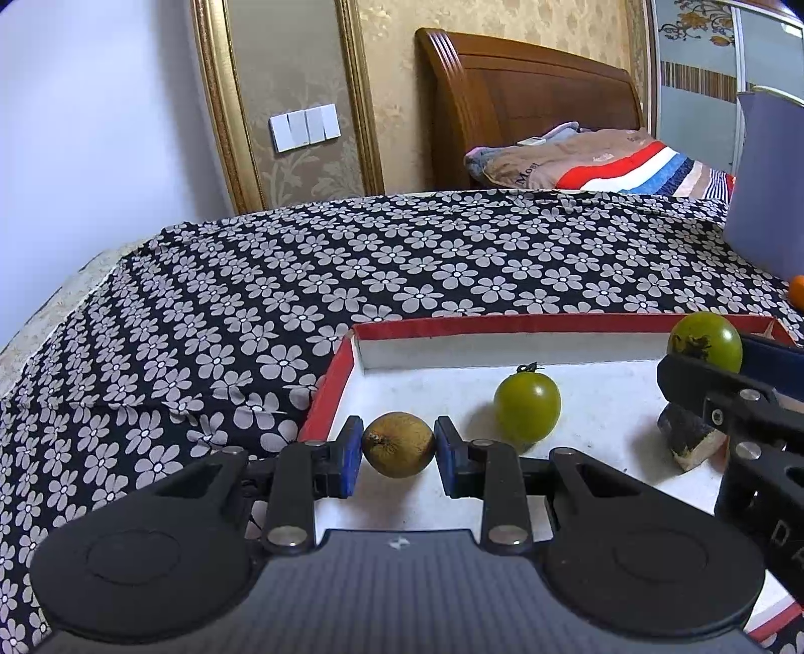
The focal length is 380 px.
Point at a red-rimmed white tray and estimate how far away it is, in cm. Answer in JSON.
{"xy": [428, 369], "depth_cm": 22.6}
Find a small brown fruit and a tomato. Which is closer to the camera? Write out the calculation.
Small brown fruit: at (397, 443), depth ≈ 13.8 cm
Tomato: at (526, 398), depth ≈ 16.8 cm
Comparison: 13.8 < 16.8
Closer to the camera: small brown fruit
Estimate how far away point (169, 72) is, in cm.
58.1
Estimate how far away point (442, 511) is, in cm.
15.8
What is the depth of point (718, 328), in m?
0.101
